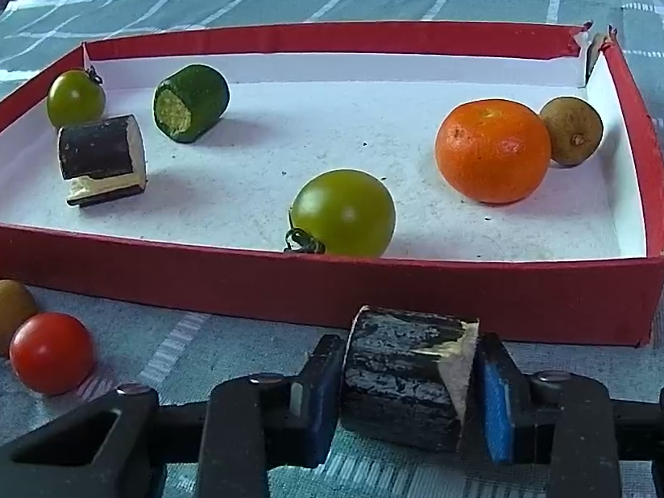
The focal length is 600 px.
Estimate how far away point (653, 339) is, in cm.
17.4
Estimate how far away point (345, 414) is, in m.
0.12
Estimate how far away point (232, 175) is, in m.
0.26
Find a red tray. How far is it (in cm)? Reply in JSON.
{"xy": [453, 267], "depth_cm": 15.5}
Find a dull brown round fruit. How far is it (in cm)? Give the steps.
Location: (574, 125)
Edge pixels: (565, 97), (582, 161)
Size in the image = sqrt((582 - 565)^2 + (161 - 97)^2) = 66 px
Actual size ≈ 2.8 cm
Distance = focal length * actual size / size in the image = 600 * 2.8 / 66 = 25.5 cm
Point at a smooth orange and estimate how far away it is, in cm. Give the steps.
Location: (493, 147)
Edge pixels: (435, 151), (549, 151)
Size in the image = 549 - 435 = 114 px
Actual size ≈ 4.4 cm
Distance = focal length * actual size / size in the image = 600 * 4.4 / 114 = 23.2 cm
